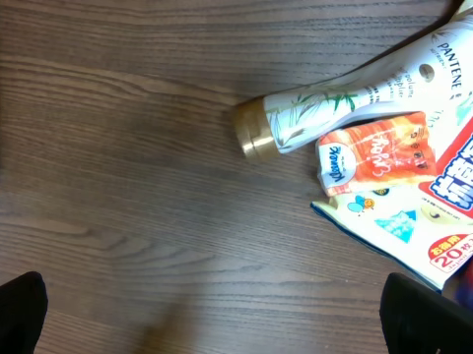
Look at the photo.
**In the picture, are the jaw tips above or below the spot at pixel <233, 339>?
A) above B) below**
A

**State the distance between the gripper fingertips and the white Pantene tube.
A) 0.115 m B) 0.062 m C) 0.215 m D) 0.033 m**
C

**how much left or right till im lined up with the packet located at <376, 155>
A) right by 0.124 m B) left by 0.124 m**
A

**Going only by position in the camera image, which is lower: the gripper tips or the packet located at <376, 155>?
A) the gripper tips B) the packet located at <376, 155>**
A

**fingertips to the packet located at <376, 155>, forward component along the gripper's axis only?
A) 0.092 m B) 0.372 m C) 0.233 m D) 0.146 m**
D

